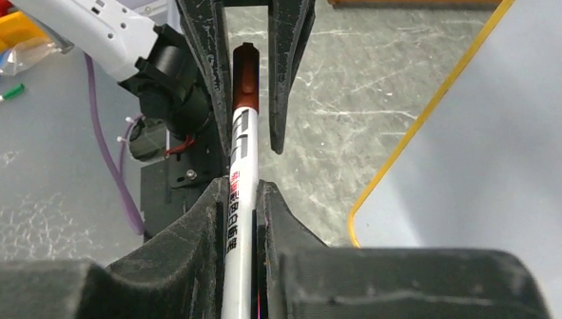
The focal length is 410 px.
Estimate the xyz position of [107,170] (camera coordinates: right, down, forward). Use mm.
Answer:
(-245, 16, 574)

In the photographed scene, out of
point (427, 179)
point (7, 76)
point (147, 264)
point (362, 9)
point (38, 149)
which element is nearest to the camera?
point (147, 264)

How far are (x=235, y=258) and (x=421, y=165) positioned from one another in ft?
0.752

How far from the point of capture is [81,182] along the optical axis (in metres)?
0.578

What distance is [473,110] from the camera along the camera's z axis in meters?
0.273

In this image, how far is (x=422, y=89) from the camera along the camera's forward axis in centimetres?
49.8

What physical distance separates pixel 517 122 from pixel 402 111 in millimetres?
246

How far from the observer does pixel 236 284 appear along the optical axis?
116mm

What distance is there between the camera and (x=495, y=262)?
0.035 meters

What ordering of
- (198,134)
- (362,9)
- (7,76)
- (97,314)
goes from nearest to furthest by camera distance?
(97,314)
(198,134)
(362,9)
(7,76)

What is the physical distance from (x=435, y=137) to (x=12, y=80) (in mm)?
765

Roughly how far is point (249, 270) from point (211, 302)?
0.027 meters

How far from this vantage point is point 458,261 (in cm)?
3.5

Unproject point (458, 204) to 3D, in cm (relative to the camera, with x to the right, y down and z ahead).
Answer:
(12.0, 3.0, 28.5)

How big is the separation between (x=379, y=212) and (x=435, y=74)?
0.224 m

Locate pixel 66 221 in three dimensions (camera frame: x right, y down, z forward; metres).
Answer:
(-0.294, 0.084, 0.554)

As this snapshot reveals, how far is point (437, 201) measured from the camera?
301 millimetres

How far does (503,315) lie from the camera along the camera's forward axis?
0.032 m

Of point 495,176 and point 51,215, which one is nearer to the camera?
point 495,176

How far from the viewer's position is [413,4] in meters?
0.560

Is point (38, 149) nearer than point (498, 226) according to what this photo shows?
No

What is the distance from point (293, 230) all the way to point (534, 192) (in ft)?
0.676

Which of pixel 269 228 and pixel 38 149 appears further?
pixel 38 149
